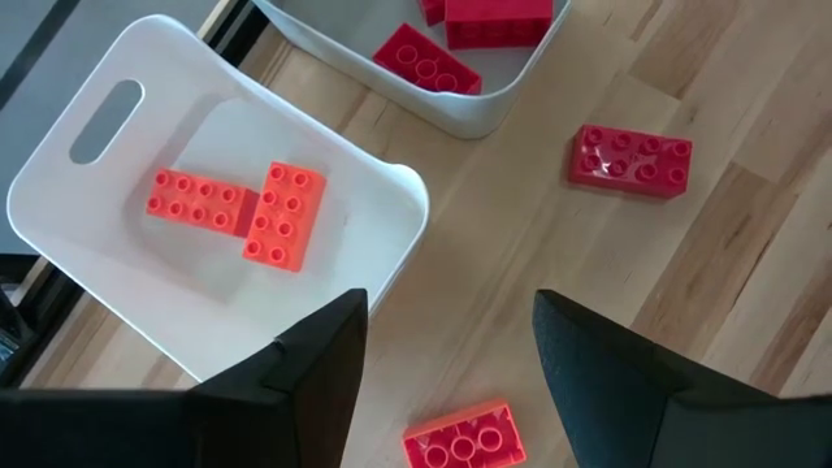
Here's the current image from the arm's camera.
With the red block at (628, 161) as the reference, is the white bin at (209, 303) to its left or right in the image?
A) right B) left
B) left
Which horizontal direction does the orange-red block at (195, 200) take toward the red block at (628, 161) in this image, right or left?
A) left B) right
B) right
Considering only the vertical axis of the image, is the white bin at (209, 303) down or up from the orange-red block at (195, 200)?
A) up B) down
B) down
